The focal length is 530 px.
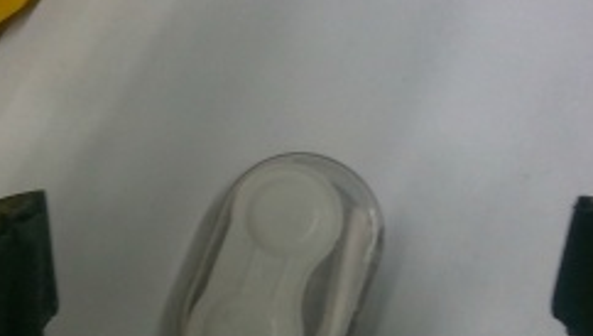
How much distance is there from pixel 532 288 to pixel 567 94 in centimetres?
5.6

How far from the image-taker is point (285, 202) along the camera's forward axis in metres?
0.130

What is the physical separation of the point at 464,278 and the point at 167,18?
0.115 m

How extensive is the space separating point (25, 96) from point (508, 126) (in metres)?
0.142

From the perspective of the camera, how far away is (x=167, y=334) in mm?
138

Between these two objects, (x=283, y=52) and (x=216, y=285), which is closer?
(x=216, y=285)

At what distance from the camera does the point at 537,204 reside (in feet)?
0.487

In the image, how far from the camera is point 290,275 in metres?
0.126

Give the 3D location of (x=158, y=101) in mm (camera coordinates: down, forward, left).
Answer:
(-20, 157, 41)

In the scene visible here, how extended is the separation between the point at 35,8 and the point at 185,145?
0.069 m

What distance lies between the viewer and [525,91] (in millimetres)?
158

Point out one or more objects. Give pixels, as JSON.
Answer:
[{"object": "small clear oval case", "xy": [283, 280]}]

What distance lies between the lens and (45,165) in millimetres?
151

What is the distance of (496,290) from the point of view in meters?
0.142

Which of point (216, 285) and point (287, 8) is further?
point (287, 8)

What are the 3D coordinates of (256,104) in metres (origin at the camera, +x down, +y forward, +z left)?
(-0.018, 0.157, 0.012)

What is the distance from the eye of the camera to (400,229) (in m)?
0.147

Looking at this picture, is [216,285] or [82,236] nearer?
[216,285]
